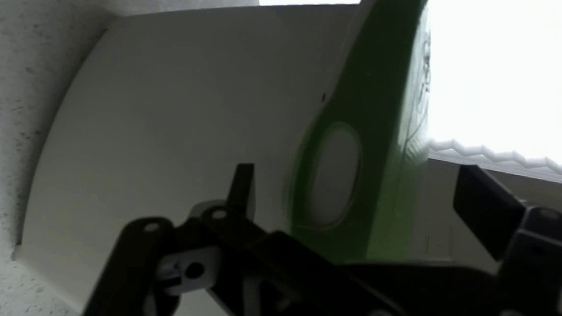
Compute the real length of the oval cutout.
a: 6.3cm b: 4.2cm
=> b
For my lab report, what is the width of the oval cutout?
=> 1.7cm
